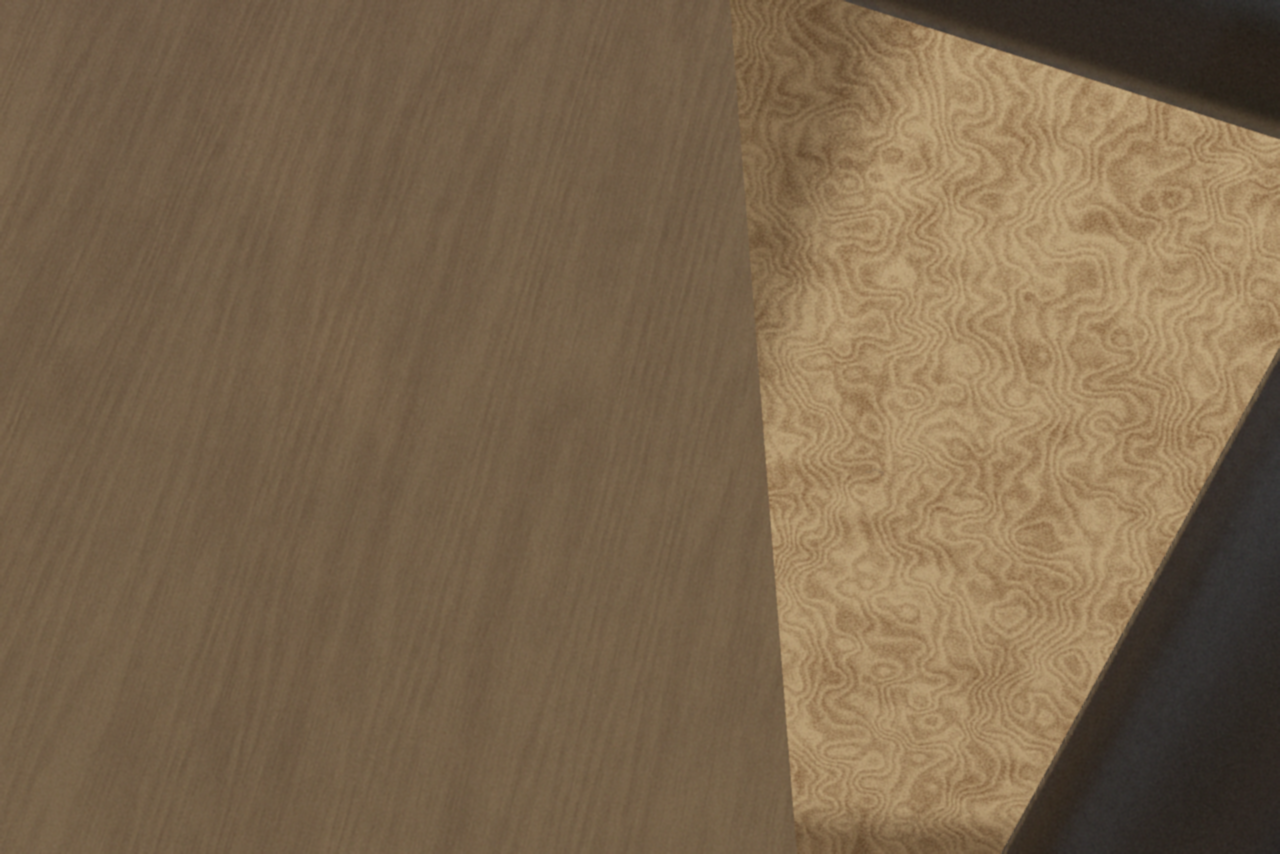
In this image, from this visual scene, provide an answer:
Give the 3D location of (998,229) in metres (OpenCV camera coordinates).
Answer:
(0.084, -0.046, 1.024)

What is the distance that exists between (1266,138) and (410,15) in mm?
1661

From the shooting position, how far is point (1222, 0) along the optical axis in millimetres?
489

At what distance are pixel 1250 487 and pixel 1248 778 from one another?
0.039 meters

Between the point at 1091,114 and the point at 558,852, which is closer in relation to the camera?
the point at 1091,114

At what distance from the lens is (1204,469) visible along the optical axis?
3.477 ft

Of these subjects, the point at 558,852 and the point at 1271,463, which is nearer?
the point at 1271,463

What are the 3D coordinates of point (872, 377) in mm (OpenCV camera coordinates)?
(56, -12, 1057)

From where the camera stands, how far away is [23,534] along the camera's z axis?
7.443 ft

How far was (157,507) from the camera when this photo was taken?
2.277 meters

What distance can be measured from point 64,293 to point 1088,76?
1942 millimetres

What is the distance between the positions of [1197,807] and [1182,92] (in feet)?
0.310

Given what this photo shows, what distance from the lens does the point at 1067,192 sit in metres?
1.014

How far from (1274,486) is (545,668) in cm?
164.5

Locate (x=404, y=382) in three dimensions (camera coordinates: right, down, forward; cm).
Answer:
(-12.6, -2.4, 234.4)

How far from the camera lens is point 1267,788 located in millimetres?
538

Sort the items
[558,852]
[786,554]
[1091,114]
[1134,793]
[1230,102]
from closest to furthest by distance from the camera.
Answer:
[1230,102]
[1134,793]
[1091,114]
[786,554]
[558,852]

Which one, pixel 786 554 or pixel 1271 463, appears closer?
pixel 1271 463

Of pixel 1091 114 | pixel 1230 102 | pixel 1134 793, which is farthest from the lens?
pixel 1091 114

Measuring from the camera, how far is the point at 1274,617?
1.719 ft

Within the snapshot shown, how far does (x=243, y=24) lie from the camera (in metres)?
2.631

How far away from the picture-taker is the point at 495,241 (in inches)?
95.96

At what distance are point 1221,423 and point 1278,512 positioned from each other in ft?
1.755
